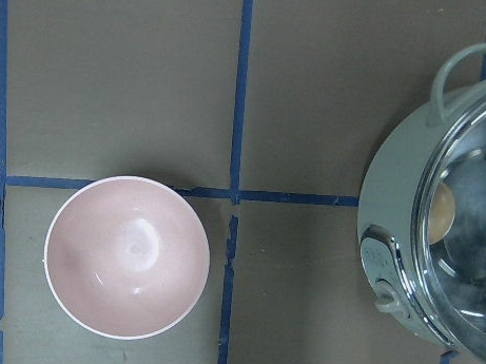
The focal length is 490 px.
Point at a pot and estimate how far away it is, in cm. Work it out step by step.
Position in the image: (440, 222)
Edge pixels: (439, 71), (439, 343)
Span in the image = 343 - 71 = 272 px
True span ~ 21.9 cm
Depth = focal length * true span / span in the image = 490 * 21.9 / 272 = 39.5 cm
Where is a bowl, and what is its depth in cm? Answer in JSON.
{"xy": [125, 260], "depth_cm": 50.3}
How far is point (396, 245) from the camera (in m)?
0.396
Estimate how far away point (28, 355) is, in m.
0.522
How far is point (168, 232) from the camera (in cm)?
49.5
